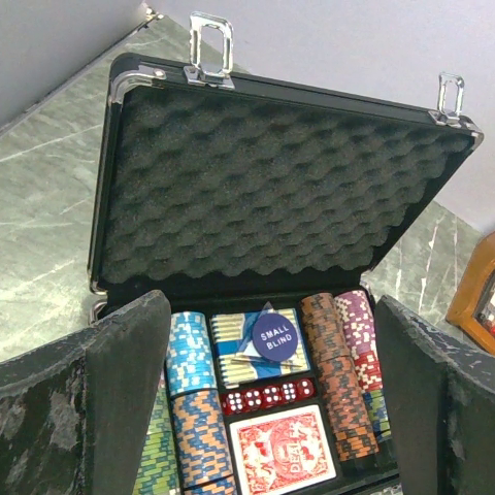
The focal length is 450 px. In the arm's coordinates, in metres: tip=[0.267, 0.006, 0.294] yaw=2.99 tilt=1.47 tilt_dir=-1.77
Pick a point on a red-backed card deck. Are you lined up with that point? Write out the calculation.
Red-backed card deck: pixel (283, 459)
Going straight down, the gripper lands at: (128, 438)
Offset right in the image ≈ 0.128 m
Offset up in the image ≈ -0.009 m
Image right, in the arm's axes = (cos(yaw), sin(yaw)) = (cos(2.99), sin(2.99)) = (-0.989, 0.151)
Image up, in the arm's axes = (-sin(yaw), cos(yaw)) = (-0.151, -0.989)
Move = offset right × image right + offset up × image up = 0.128 × (-0.989, 0.151) + (-0.009) × (-0.151, -0.989) = (-0.125, 0.028) m
Target = tip + move = (0.267, 0.006) + (-0.125, 0.028) = (0.142, 0.034) m
Length of the move = √((-0.125)² + 0.028²) = 0.128 m
Lined up (within 0.02 m)? 0.128 ≥ 0.02, so no
